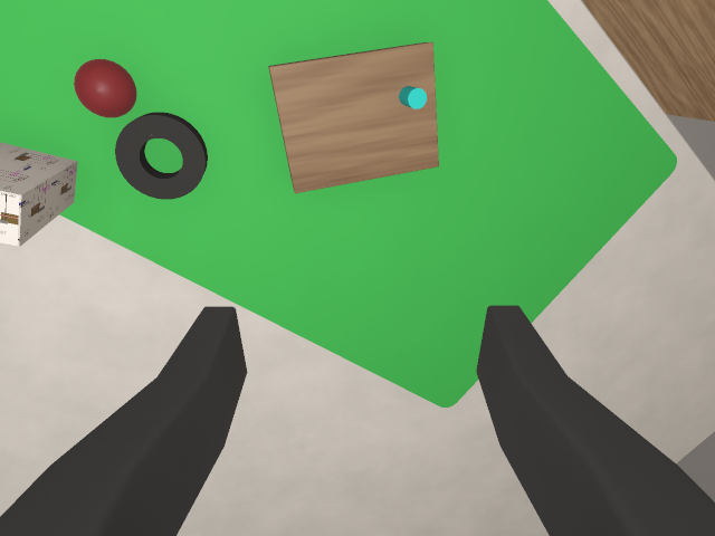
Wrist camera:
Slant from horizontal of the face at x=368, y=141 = 0 deg
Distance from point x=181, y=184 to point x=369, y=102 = 16.6 cm
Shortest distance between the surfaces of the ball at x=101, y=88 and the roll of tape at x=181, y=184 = 0.6 cm
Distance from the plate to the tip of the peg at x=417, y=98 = 2.4 cm
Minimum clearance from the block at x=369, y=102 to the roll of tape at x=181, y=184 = 6.4 cm
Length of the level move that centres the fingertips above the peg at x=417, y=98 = 10.3 cm
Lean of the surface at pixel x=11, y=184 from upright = 0 deg
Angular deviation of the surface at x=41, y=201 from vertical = 0 deg
